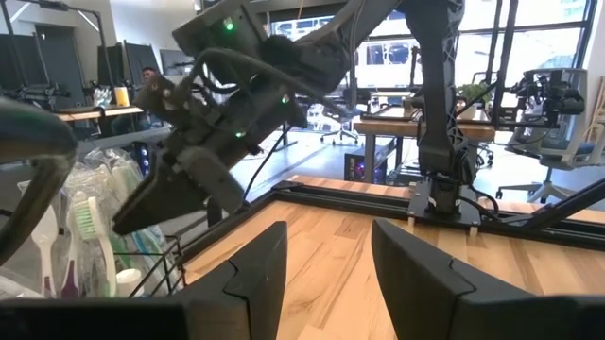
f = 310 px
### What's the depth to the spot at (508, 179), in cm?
290.5

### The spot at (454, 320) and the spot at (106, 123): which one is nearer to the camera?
spot at (454, 320)

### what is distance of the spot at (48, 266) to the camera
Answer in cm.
21.1

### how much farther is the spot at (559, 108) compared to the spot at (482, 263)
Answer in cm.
99.1

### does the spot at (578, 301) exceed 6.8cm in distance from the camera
No.

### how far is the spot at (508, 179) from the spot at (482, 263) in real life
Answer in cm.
296.6

